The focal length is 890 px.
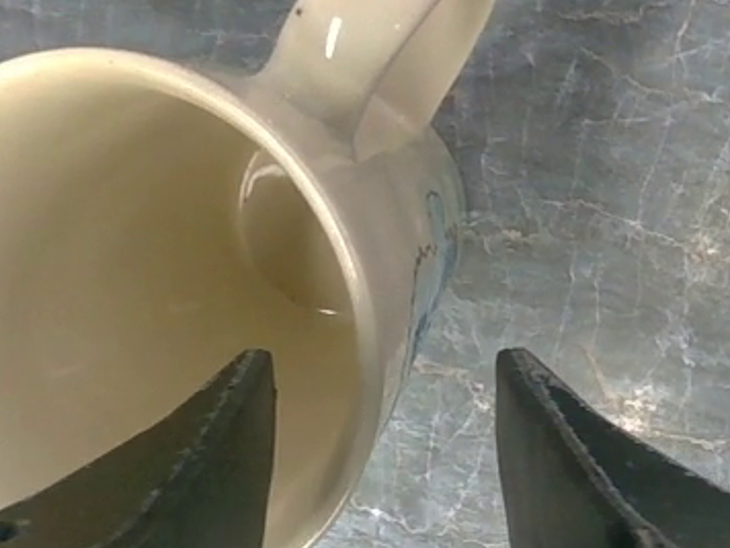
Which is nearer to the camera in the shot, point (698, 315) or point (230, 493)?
point (230, 493)

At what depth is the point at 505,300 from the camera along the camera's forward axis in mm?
266

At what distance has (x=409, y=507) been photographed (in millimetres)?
290

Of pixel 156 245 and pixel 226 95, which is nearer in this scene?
pixel 226 95

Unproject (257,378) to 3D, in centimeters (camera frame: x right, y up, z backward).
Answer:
(-1.6, -1.5, -12.9)

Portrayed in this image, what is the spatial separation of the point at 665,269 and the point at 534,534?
169mm

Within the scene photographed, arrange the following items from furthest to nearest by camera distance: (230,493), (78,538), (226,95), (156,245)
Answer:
(156,245)
(226,95)
(230,493)
(78,538)

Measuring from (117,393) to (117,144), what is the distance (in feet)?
0.177

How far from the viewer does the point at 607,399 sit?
0.867 feet

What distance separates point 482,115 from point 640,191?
50 millimetres

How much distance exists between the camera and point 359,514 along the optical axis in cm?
29.5

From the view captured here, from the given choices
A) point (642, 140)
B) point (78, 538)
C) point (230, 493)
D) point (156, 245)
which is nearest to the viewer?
point (78, 538)

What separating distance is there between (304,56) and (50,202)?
2.72 inches

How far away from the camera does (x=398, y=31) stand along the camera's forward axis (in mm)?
136

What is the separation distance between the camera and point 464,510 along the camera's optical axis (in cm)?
28.5

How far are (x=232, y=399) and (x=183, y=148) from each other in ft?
0.370

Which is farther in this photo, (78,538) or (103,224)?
(103,224)

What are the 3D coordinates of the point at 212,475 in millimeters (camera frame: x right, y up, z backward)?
(-16, -21, -92)

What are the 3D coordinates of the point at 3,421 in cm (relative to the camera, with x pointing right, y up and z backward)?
(-6.8, -2.8, -16.9)

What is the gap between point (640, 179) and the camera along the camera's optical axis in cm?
24.7

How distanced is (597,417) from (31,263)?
0.391 feet

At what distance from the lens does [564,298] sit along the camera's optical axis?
0.856 ft

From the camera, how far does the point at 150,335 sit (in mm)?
212
